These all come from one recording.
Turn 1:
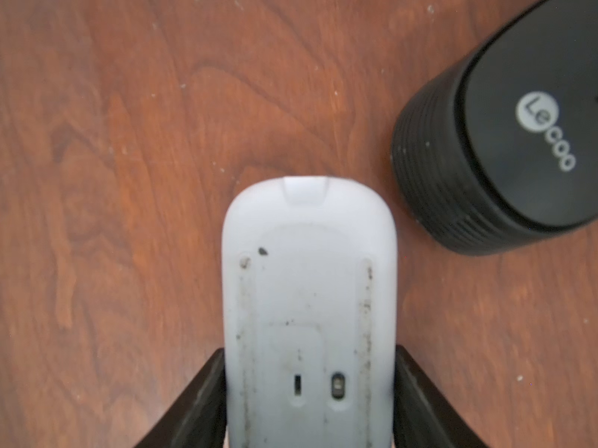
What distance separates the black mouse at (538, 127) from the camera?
It's roughly 2.5 in from the lens.
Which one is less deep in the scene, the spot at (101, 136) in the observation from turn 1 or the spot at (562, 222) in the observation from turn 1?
The spot at (562, 222) in the observation from turn 1, it seems.
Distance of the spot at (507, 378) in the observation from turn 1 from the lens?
3.7 in from the camera.
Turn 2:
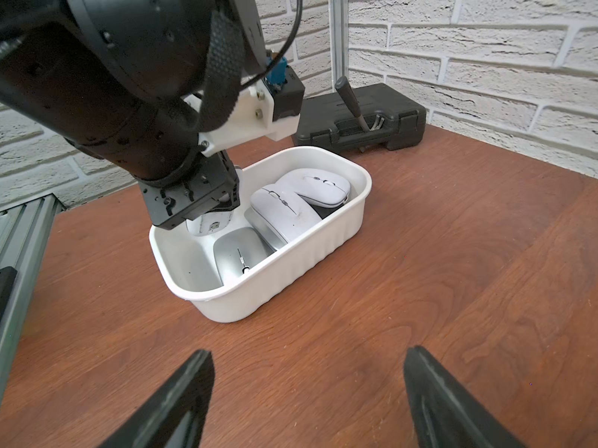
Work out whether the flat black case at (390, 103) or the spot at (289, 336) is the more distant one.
The flat black case at (390, 103) is farther.
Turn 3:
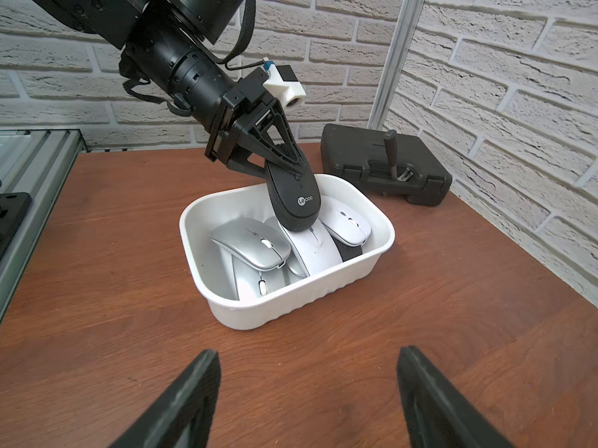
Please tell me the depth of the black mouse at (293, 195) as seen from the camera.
Roughly 11.3 in.
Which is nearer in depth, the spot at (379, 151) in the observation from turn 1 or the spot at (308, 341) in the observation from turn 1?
That's the spot at (308, 341) in the observation from turn 1.
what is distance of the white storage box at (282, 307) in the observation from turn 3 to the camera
10.3 in from the camera.
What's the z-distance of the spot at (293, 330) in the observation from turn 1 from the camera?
About 2.9 in from the camera.
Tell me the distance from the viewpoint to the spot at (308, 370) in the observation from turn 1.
Looks like 2.9 in.
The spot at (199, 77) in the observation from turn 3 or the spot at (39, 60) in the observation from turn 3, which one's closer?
That's the spot at (199, 77) in the observation from turn 3.
